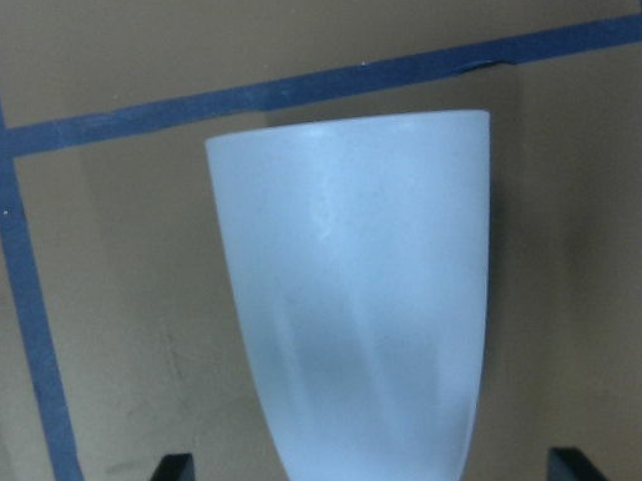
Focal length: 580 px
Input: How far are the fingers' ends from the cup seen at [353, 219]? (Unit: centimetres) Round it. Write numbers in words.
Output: seven centimetres
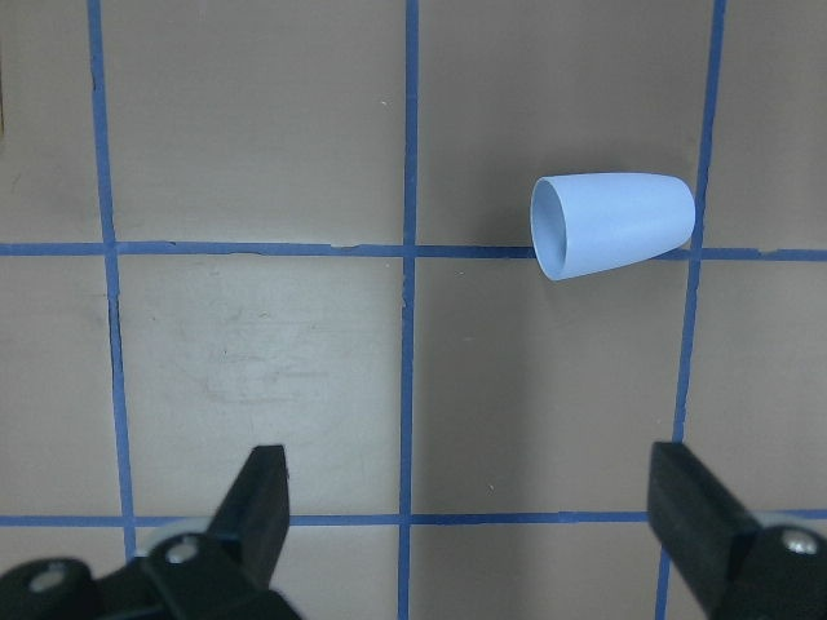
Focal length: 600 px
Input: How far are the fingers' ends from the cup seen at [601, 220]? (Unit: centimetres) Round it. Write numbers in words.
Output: thirty-one centimetres
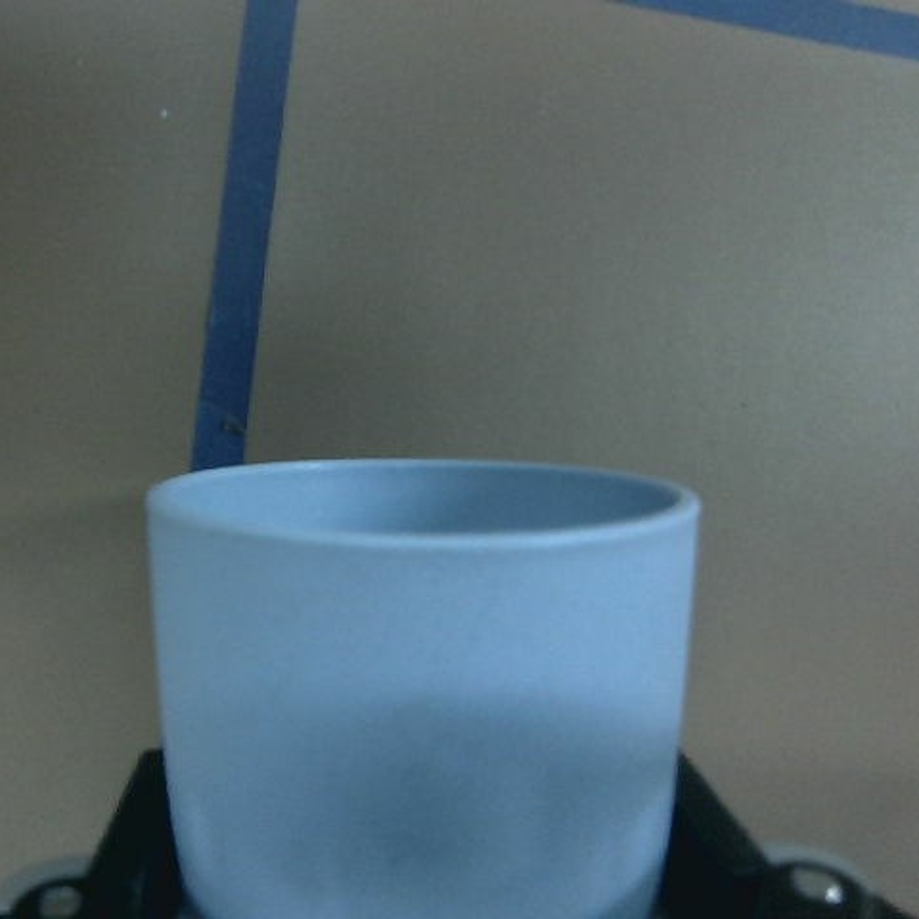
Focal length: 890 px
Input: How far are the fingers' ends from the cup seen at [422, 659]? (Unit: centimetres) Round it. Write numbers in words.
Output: six centimetres
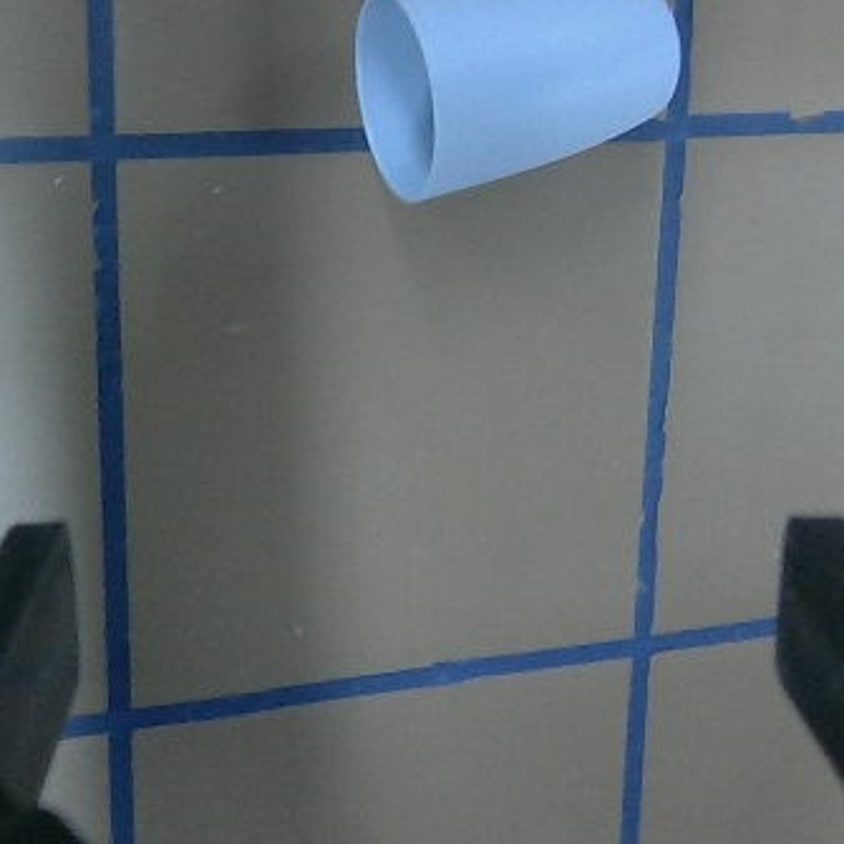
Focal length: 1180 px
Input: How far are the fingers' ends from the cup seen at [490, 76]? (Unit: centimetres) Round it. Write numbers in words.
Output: twenty-six centimetres
